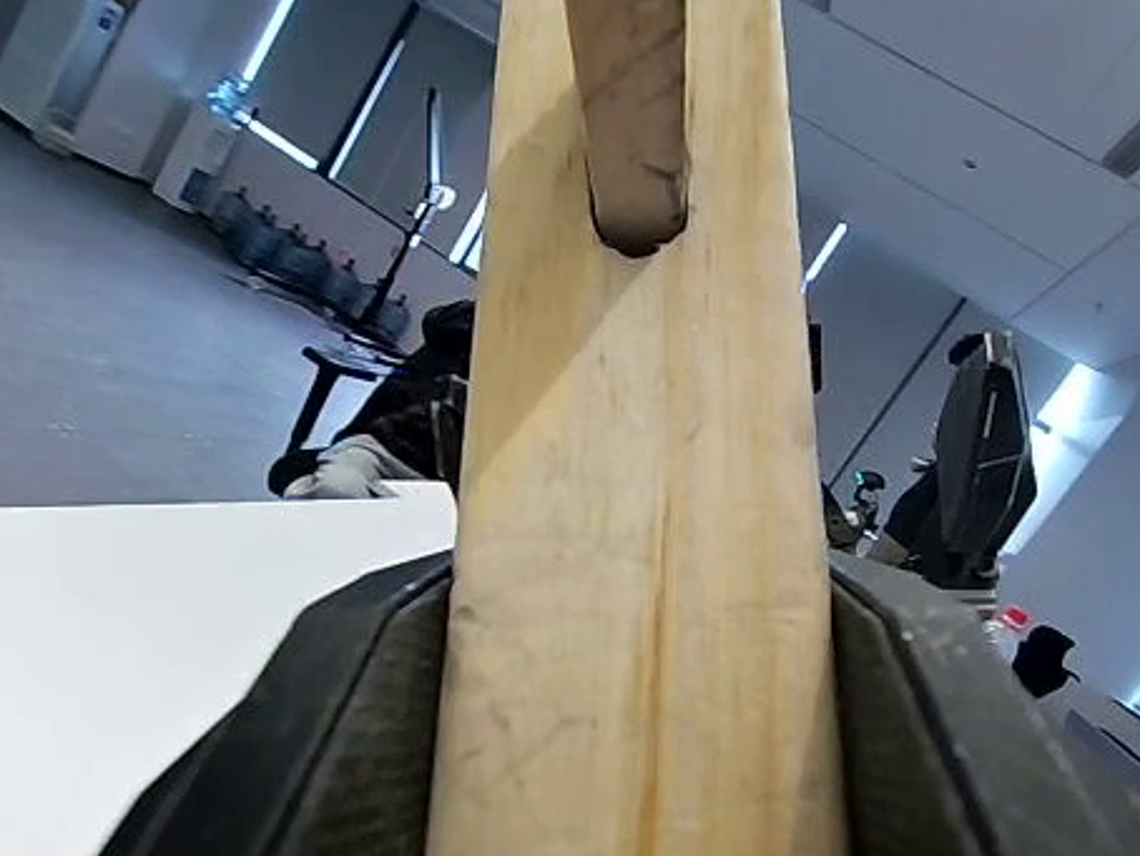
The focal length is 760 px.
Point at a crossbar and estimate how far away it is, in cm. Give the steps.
Pixel: (618, 71)
Edges: (575, 75), (683, 74)
Size in pixels = √((683 − 575)² + (75 − 74)²) = 108 px
True size ≈ 1.1 cm
Depth = focal length × true size / size in pixels = 760 × 1.1 / 108 = 7.7 cm
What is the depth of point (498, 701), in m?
0.074
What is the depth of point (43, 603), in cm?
45.8
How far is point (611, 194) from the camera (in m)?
0.088
